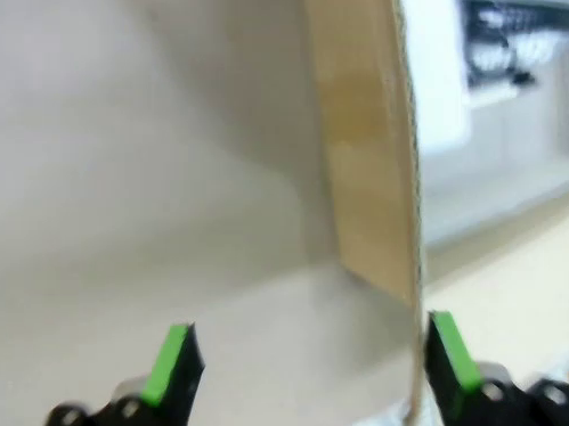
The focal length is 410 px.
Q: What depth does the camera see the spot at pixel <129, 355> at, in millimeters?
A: roughly 305 millimeters
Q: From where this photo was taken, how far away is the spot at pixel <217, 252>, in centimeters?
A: roughly 31.6 centimeters
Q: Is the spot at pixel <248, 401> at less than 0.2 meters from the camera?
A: no
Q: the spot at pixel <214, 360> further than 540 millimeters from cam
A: no
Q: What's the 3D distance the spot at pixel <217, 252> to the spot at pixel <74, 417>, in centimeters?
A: roughly 23.5 centimeters
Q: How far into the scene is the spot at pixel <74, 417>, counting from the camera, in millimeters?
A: roughly 82 millimeters
